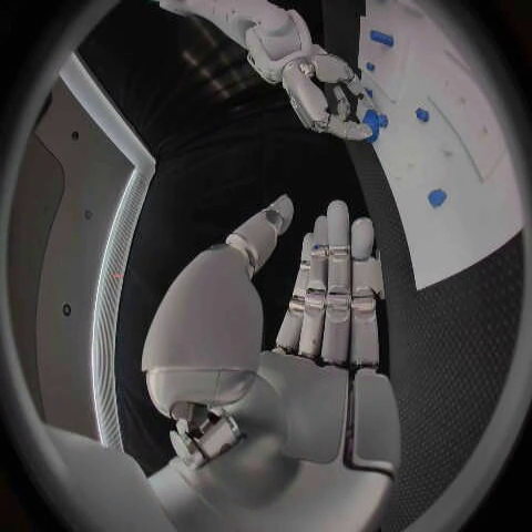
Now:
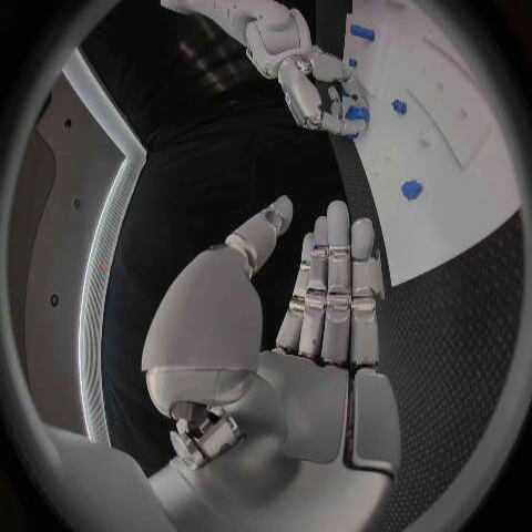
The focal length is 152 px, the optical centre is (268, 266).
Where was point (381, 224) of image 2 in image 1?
[404, 228]
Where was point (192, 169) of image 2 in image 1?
[202, 176]
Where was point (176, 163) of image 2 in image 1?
[186, 171]
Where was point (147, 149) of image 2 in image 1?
[157, 158]
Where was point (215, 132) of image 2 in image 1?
[224, 138]
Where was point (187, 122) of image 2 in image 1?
[195, 130]
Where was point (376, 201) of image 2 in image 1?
[398, 206]
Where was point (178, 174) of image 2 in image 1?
[189, 182]
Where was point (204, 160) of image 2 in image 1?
[214, 166]
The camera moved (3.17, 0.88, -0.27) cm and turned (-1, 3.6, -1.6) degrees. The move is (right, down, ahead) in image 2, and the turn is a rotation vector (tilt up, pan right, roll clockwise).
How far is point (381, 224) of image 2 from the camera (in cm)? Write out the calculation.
Match in image 1: (404, 228)
Lens distortion: too large to triangulate
Estimated depth ≈ 21.0 cm
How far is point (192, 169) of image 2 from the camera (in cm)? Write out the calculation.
Match in image 1: (202, 176)
Lens distortion: too large to triangulate
Estimated depth ≈ 108.0 cm
